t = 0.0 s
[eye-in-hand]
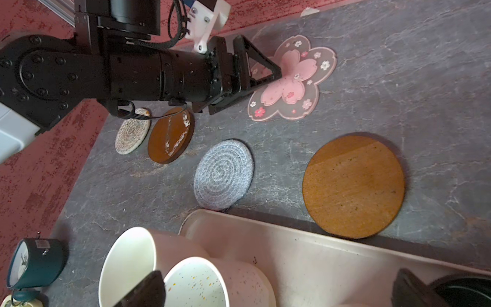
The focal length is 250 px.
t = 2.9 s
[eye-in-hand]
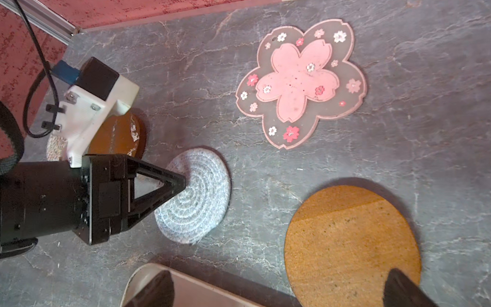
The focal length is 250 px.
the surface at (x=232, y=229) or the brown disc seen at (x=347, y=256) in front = the brown disc seen at (x=347, y=256)
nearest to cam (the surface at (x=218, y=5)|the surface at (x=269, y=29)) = the surface at (x=269, y=29)
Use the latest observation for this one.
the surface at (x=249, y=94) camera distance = 31.1 cm
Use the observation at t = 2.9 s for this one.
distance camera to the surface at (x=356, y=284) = 19.2 cm
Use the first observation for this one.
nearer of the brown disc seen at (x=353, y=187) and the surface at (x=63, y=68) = the surface at (x=63, y=68)
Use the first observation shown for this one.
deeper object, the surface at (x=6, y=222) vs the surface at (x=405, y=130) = the surface at (x=6, y=222)
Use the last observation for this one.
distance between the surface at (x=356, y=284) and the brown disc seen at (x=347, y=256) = 2.1 cm
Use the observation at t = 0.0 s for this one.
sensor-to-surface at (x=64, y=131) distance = 68.4 cm
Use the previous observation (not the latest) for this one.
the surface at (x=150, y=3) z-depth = 25.5 cm
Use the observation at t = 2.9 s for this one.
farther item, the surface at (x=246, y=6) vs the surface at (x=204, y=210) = the surface at (x=246, y=6)
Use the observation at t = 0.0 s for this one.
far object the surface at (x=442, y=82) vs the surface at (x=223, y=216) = the surface at (x=223, y=216)
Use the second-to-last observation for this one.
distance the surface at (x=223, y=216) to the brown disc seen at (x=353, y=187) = 17.5 cm
